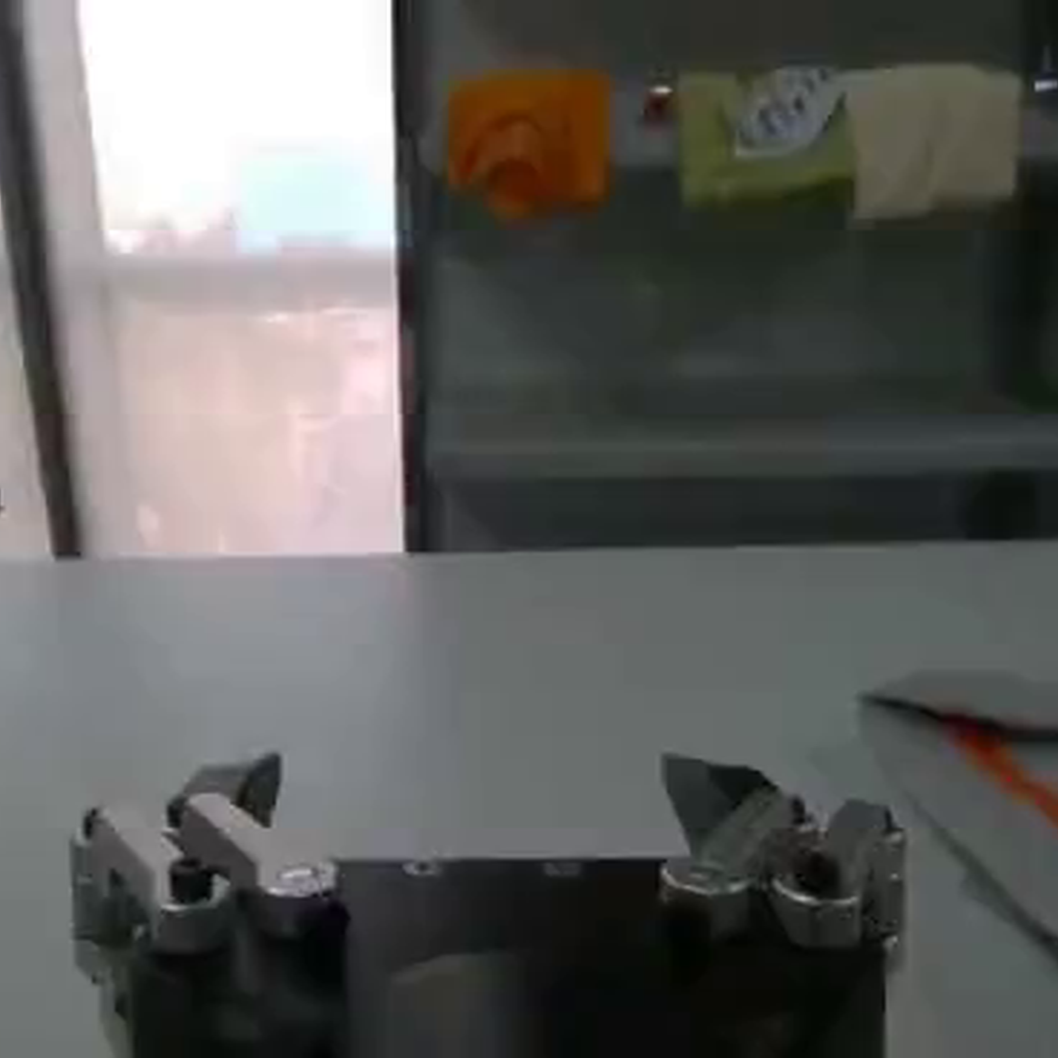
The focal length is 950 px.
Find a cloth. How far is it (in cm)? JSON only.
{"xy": [935, 116], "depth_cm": 105.2}
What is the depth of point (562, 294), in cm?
147.9
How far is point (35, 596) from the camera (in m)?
0.585
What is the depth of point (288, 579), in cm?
60.1
